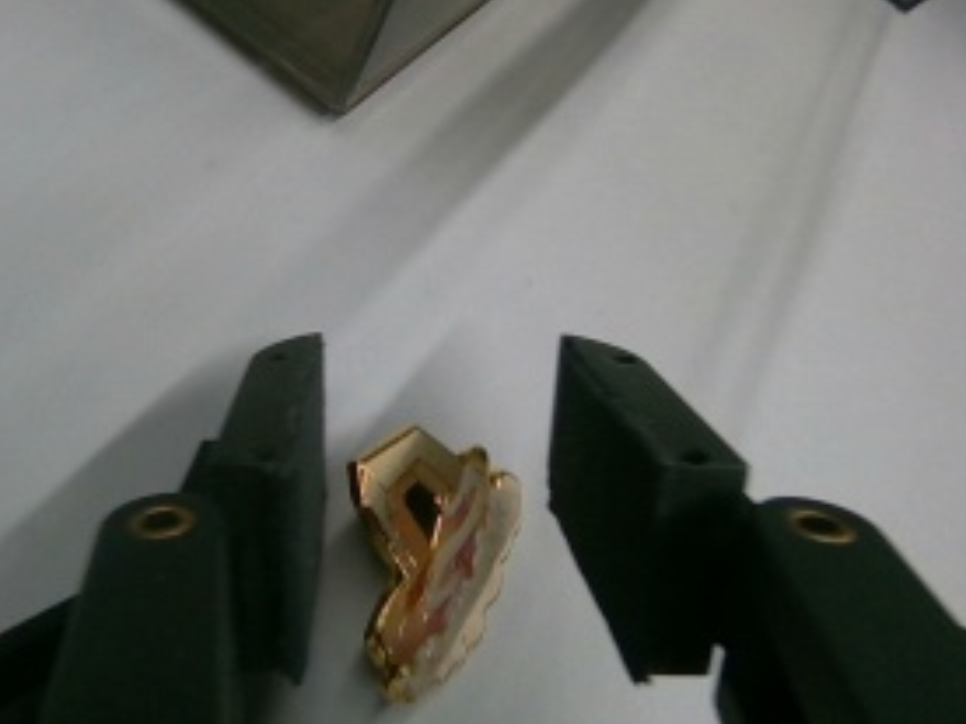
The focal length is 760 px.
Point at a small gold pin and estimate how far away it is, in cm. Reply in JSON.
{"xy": [439, 501], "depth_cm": 11.0}
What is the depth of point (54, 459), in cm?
10.3
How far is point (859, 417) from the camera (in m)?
0.17
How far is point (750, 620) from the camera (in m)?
0.07
